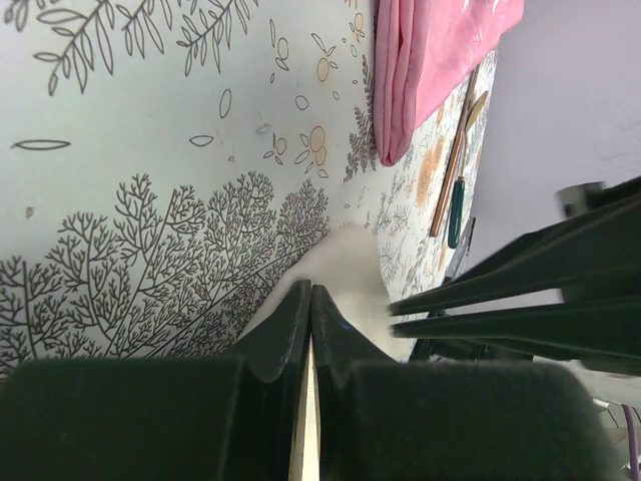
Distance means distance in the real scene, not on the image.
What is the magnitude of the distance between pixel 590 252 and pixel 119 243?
0.13 meters

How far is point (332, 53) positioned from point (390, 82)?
0.04 meters

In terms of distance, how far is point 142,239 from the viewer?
0.09 meters

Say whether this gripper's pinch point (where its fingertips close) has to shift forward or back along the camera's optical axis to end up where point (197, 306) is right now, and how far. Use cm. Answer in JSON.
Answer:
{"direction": "back", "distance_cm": 4.1}

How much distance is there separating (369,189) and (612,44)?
1.764ft

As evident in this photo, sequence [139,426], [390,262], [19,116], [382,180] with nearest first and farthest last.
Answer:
[139,426] → [19,116] → [382,180] → [390,262]

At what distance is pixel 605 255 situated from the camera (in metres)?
0.11

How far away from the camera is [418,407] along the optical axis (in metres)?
0.03

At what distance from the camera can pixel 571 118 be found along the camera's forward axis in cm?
58.5

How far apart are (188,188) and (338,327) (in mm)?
50

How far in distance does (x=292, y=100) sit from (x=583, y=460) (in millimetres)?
119

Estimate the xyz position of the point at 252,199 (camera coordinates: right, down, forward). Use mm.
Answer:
(-18, -13, 119)

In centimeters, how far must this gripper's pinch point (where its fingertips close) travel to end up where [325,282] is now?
1.5

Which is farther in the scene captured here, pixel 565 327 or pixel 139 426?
pixel 565 327

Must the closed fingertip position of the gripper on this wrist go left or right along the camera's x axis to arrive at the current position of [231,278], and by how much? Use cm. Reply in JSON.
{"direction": "left", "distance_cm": 2.3}

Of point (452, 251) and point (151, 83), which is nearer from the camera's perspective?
point (151, 83)

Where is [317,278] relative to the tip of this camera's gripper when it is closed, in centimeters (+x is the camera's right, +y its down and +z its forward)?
(0.4, -0.4, 1.0)

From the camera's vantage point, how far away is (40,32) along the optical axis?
0.199ft

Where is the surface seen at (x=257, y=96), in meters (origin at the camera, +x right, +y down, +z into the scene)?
(-0.015, -0.041, 0.110)

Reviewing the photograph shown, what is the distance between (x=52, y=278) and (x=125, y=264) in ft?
0.05

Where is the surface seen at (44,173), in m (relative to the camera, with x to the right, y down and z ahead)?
(-0.045, -0.012, 0.066)

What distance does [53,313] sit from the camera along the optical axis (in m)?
0.07

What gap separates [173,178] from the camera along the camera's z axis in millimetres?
90

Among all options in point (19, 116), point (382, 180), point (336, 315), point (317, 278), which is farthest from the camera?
point (382, 180)

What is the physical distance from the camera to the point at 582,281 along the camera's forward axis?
117 millimetres

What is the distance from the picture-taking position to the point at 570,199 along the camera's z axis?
0.17m

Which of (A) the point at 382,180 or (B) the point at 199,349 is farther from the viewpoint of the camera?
(A) the point at 382,180
